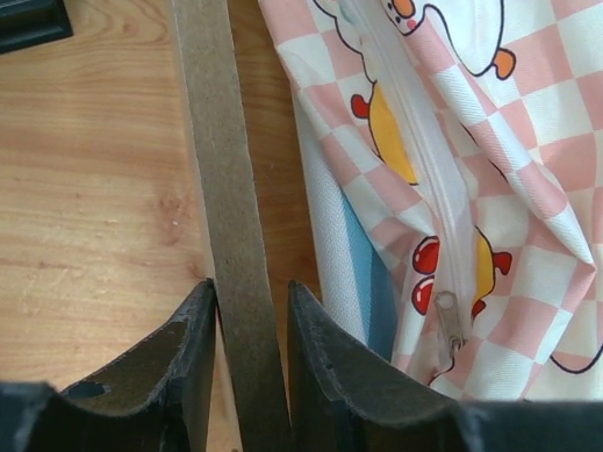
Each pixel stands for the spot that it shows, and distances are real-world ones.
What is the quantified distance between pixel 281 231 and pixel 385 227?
0.368ft

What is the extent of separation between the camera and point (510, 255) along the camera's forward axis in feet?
0.50

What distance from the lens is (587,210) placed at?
0.15m

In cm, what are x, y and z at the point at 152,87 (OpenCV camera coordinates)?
(-7.8, -7.2, 25.7)

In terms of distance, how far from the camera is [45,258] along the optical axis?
244 millimetres

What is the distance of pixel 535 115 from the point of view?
0.16 metres

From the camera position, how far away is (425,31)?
0.460 ft

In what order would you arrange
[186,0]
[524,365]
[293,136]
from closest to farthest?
1. [186,0]
2. [524,365]
3. [293,136]

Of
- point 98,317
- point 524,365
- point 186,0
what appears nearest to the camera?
point 186,0

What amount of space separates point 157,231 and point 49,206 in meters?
0.06

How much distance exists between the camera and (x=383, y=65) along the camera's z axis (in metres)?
0.16

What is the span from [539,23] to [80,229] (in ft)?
0.70

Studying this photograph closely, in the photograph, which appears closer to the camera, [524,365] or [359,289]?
[524,365]

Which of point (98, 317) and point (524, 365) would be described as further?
point (98, 317)

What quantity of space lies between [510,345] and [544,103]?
7.2 cm

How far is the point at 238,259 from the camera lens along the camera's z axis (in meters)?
0.12

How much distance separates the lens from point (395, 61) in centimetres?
15.6

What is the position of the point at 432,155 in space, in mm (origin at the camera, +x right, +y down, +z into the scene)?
(40, -22, 158)

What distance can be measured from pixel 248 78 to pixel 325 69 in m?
0.11

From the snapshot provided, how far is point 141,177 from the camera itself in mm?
255

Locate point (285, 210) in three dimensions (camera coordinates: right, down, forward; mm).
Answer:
(-9, -8, 272)

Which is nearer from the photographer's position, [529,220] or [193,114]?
[193,114]

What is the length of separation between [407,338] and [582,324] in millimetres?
50
